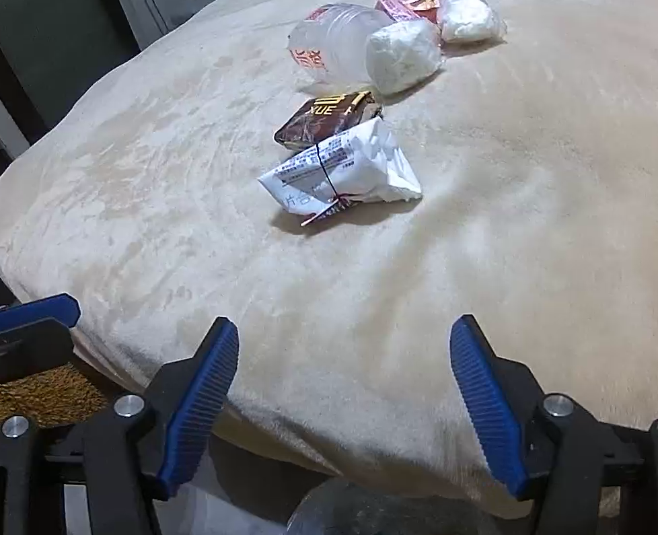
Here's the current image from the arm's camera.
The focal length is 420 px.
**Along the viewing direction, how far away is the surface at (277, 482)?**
23.7 in

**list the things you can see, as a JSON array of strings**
["beige plush blanket", "white crumpled packet with printed text", "brown packet with yellow lettering", "clear plastic bottle", "white crumpled bundles", "pink and red wrappers", "blue-padded gripper jaws"]

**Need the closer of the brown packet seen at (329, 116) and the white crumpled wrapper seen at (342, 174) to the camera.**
the white crumpled wrapper

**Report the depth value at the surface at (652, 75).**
8.9 in

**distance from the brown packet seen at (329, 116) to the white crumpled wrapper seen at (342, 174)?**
2.4 in

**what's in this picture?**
Gripper jaws with blue pads point at a beige plush surface with some crumpled wrappers, packets and a clear plastic bottle lying on it.

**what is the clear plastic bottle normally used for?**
It's normally used to hold a drink such as water.

